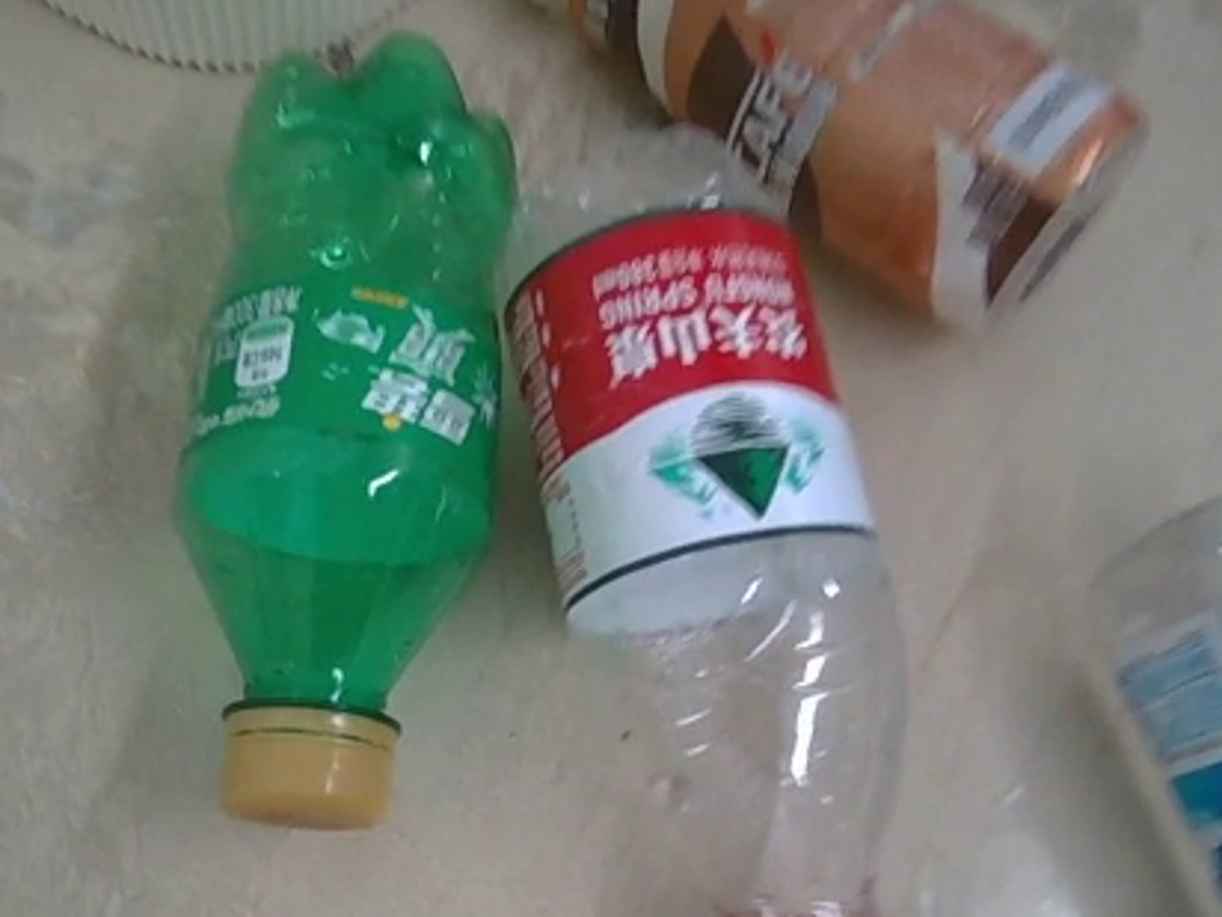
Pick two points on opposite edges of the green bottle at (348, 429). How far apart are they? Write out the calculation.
Physical size: about 5.6 cm
Endpoints: (193, 416), (494, 443)
Size in pixels = sqrt((494 - 193)^2 + (443 - 416)^2) = 302 px
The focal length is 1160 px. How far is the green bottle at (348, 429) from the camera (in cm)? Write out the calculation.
Depth = focal length * physical size / size in pixels = 1160 * 5.6 / 302 = 21.5 cm
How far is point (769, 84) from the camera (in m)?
0.260
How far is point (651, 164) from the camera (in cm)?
22.1
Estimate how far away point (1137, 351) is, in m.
0.298
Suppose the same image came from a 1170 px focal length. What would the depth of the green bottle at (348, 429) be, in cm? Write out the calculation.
Depth = focal length * physical size / size in pixels = 1170 * 5.6 / 302 = 21.7 cm
